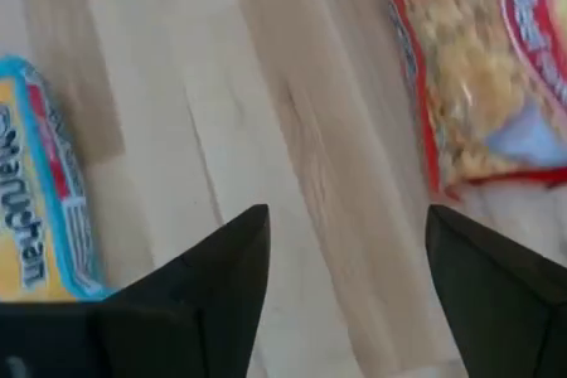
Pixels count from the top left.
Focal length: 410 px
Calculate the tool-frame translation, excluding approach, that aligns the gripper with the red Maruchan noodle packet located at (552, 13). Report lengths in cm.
You'd move 8.3 cm right and 5.2 cm up.
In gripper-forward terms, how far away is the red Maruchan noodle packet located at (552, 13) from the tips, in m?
0.069 m more.
